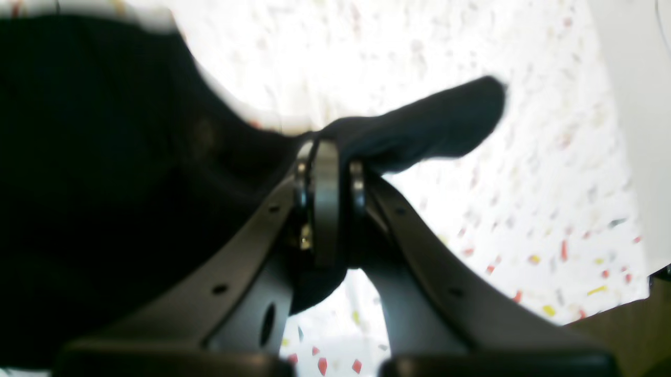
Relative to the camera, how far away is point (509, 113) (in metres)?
0.28

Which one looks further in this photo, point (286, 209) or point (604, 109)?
point (604, 109)

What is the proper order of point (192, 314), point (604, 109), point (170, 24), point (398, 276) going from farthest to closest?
1. point (604, 109)
2. point (170, 24)
3. point (398, 276)
4. point (192, 314)

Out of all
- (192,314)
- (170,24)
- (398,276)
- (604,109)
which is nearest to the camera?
(192,314)

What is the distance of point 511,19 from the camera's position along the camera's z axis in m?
0.29

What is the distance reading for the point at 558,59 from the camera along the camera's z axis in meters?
0.30

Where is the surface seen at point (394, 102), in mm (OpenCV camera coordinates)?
(53, -78, 260)

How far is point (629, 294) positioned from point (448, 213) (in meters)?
0.21

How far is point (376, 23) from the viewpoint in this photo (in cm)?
26.1

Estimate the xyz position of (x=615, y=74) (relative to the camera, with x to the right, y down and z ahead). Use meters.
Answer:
(0.305, -0.125, 0.308)

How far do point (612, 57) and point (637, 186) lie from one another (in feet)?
0.47

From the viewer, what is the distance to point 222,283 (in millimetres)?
60

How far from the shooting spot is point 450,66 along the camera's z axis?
0.893 feet

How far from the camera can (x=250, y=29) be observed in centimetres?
24.0

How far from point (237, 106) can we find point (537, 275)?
1.026 feet

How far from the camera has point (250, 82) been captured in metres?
0.24

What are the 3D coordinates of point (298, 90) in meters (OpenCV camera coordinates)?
(-0.032, -0.084, 0.246)

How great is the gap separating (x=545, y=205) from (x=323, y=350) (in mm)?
249

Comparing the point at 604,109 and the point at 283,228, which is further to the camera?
the point at 604,109

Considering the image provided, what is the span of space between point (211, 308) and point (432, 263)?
0.154 ft

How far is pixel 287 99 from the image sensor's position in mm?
244

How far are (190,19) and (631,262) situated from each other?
477mm

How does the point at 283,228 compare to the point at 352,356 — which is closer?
the point at 283,228
